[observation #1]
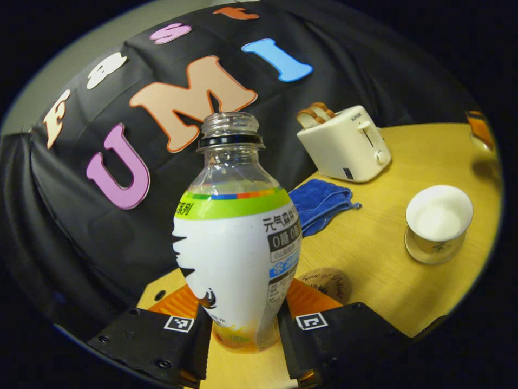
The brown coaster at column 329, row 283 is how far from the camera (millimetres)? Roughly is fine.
187 mm
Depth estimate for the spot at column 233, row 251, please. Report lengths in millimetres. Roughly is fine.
62 mm
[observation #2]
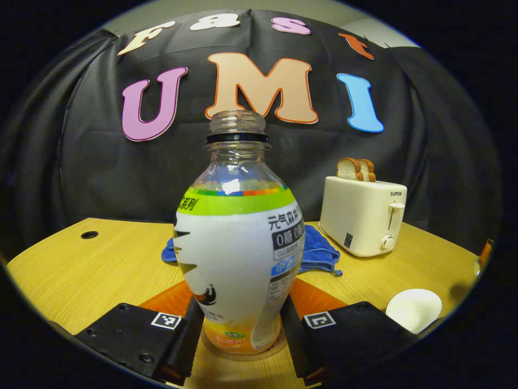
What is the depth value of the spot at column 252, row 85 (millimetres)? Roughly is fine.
461 mm
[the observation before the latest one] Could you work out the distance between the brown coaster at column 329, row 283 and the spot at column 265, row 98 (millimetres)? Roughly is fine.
634 mm
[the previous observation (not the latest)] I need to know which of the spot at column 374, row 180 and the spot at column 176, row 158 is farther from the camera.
The spot at column 176, row 158
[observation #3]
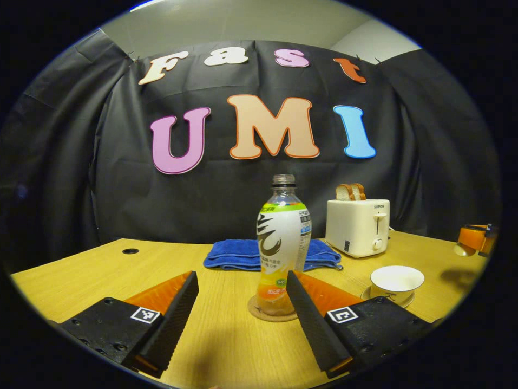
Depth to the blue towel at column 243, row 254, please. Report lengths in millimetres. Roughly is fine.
415 mm
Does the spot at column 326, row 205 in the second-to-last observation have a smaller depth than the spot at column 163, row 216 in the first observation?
Yep
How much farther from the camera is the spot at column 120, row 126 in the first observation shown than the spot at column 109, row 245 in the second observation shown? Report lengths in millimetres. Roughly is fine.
152 mm
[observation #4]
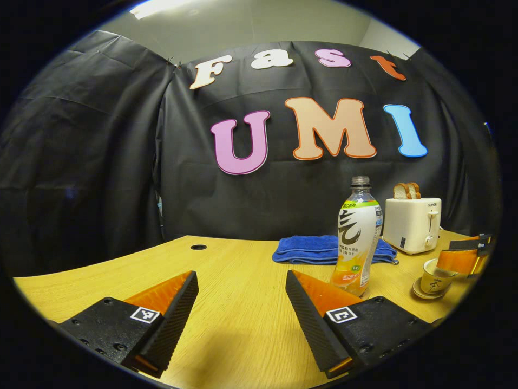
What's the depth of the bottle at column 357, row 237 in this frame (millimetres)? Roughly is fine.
194 mm
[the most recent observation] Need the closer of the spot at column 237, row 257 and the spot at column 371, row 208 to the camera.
The spot at column 371, row 208
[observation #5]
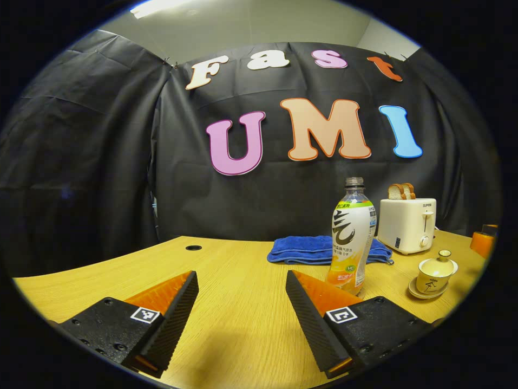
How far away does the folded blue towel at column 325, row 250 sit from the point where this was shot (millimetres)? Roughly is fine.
421 mm
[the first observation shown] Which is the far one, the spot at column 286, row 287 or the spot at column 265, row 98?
The spot at column 265, row 98
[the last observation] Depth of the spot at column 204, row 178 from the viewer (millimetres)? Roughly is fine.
791 mm
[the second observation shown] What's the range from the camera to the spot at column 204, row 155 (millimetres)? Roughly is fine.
529 mm
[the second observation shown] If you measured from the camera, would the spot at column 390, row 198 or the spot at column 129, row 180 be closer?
The spot at column 390, row 198
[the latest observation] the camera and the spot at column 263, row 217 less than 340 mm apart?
Nope
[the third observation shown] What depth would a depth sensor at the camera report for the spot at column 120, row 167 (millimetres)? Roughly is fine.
589 mm
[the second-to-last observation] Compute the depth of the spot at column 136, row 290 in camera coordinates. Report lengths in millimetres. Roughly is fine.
216 mm
